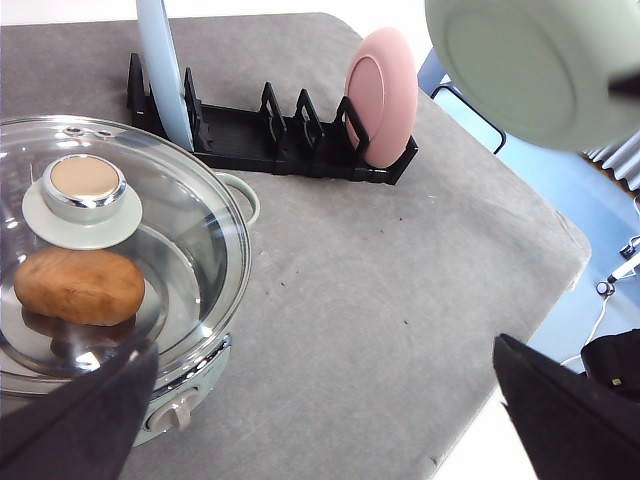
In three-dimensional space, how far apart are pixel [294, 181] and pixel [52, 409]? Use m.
0.599 m
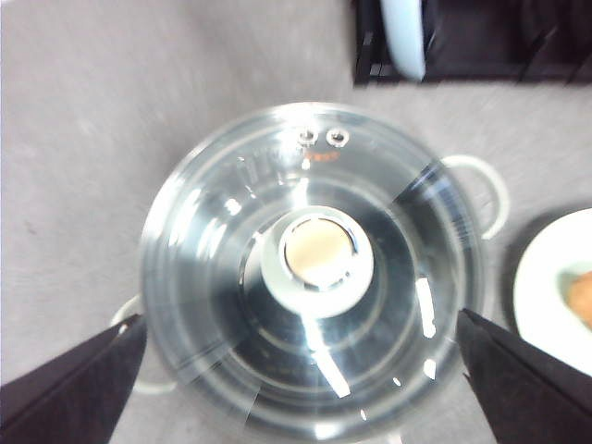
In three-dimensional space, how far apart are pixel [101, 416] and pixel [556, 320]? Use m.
0.448 m
